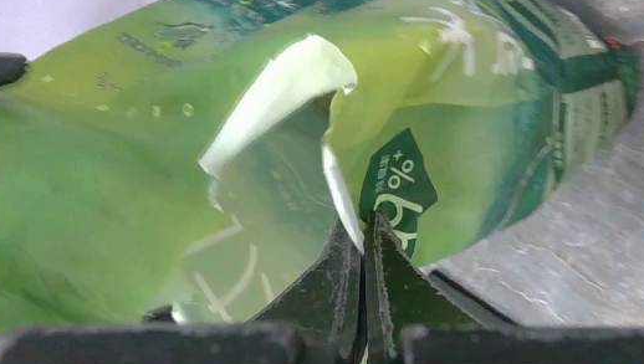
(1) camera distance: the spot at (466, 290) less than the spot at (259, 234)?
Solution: no
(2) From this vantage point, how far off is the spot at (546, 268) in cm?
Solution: 31.9 cm
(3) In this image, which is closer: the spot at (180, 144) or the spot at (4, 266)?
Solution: the spot at (4, 266)
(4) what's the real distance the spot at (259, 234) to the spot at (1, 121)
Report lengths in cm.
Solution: 8.7 cm
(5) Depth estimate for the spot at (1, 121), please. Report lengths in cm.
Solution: 17.4 cm
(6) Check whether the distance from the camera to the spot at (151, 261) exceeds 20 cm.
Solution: no
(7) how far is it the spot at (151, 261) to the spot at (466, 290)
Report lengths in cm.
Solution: 25.1 cm
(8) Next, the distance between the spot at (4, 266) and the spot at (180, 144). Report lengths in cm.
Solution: 5.9 cm
